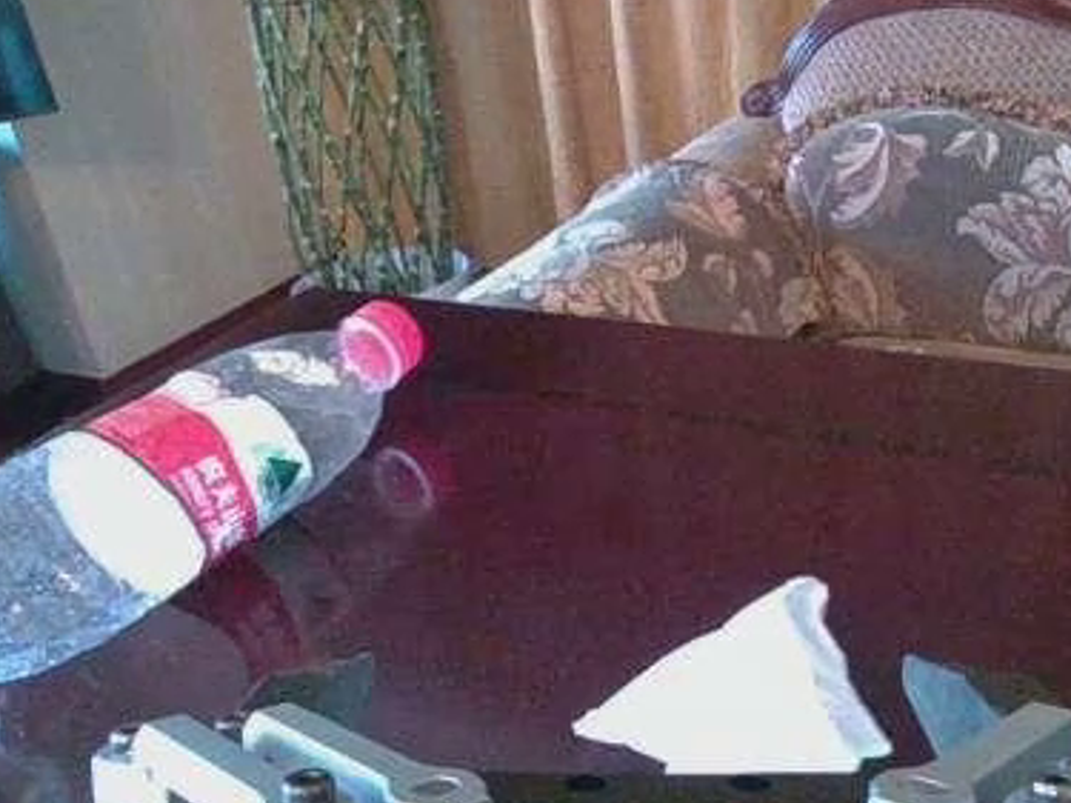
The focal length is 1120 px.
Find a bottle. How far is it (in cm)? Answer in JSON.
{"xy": [147, 518], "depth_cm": 34.4}
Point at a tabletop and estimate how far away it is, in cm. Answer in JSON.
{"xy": [1058, 530], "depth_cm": 33.9}
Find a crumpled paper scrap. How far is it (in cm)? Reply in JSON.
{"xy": [741, 690], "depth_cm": 26.6}
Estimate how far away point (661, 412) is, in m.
0.441
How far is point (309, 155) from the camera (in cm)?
194.1
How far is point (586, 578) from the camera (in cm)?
35.2
